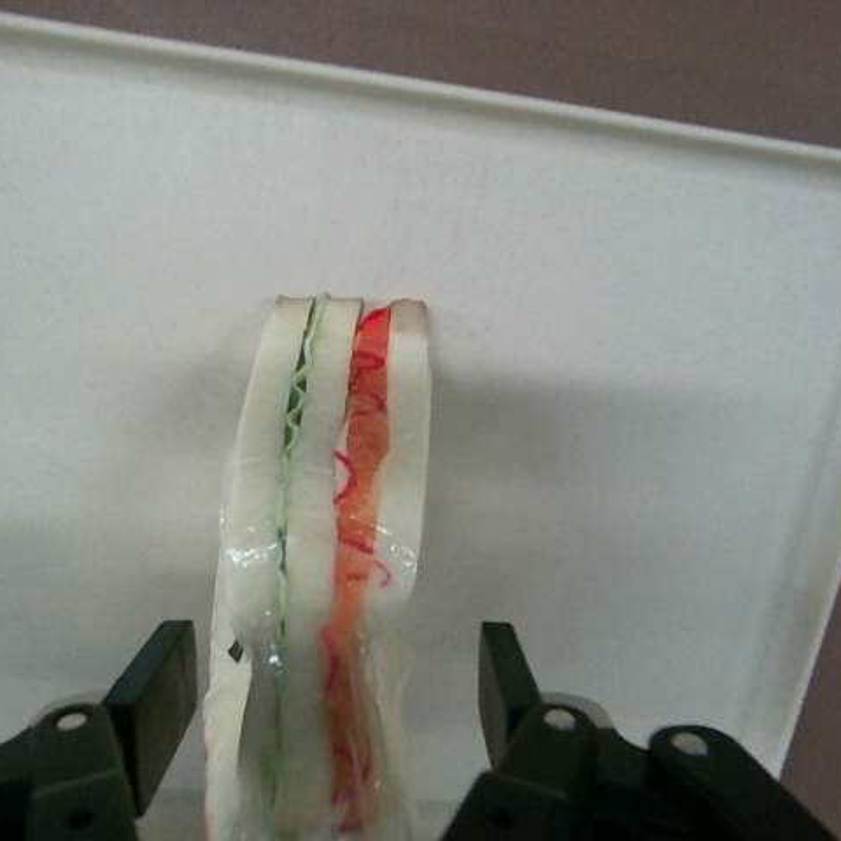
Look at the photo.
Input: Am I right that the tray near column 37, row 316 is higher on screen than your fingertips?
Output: Yes.
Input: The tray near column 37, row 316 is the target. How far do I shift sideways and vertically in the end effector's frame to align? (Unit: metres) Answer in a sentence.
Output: In the gripper's own frame, pointing the fingers straight at the tray near column 37, row 316 calls for a shift of 0.093 metres to the left and 0.079 metres up.
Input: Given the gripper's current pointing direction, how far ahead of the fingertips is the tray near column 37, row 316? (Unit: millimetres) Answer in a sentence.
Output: The along-axis distance from the fingertips to the tray near column 37, row 316 works out to 51 millimetres.
